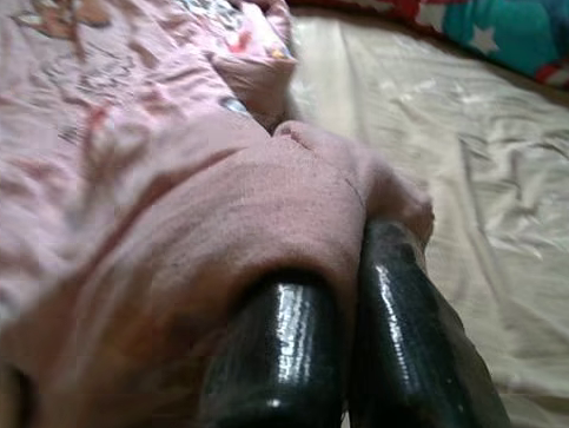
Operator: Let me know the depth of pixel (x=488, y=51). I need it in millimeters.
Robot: roughly 957 mm
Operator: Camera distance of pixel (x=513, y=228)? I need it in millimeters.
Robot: roughly 580 mm
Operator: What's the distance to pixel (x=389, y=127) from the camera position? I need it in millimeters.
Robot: roughly 748 mm
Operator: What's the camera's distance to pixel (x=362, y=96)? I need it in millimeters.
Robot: roughly 817 mm
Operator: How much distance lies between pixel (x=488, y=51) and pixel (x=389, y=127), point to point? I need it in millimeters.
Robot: roughly 386 mm
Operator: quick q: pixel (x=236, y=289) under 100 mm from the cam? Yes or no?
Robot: yes
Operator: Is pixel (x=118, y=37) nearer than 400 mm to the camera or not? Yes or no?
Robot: no
